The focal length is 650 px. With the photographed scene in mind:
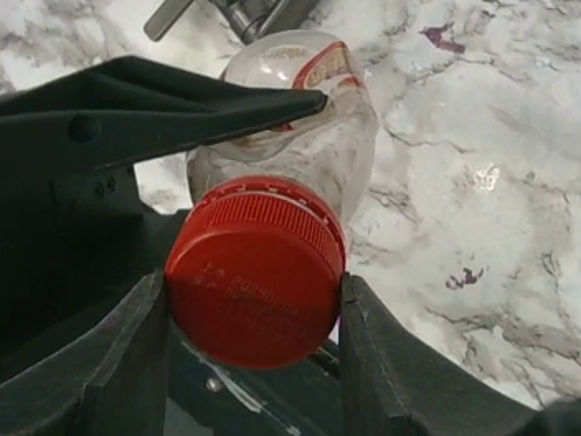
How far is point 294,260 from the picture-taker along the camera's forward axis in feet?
0.439

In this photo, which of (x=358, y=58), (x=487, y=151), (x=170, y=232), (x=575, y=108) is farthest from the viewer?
(x=358, y=58)

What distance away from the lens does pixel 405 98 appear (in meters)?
0.371

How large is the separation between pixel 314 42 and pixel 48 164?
0.119 metres

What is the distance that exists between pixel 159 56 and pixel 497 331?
1.037 ft

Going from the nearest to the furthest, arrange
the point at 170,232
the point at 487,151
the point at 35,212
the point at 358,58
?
1. the point at 35,212
2. the point at 170,232
3. the point at 487,151
4. the point at 358,58

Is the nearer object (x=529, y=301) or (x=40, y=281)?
(x=40, y=281)

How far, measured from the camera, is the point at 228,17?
0.413 meters

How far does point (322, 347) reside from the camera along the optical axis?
450 millimetres

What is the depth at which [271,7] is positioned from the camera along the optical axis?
1.369 feet

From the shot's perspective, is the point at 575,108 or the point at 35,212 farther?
the point at 575,108

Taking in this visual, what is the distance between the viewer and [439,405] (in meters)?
0.076

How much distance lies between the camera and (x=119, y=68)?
228 mm

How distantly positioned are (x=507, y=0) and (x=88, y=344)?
11.56 inches

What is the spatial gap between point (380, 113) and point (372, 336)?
0.294 metres

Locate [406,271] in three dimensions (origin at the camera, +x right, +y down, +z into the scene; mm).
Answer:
(70, 32, 394)

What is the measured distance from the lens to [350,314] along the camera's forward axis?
11.7 cm

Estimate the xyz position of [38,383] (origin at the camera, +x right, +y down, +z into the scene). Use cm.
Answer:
(-3.4, 2.2, 8.6)

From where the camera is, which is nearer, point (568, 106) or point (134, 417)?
point (134, 417)

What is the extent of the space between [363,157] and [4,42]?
1.794 ft

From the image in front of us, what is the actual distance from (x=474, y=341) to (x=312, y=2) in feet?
0.729

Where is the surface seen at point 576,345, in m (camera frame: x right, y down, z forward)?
(0.149, 0.066, 0.337)

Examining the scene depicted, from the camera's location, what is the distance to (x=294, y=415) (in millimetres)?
477
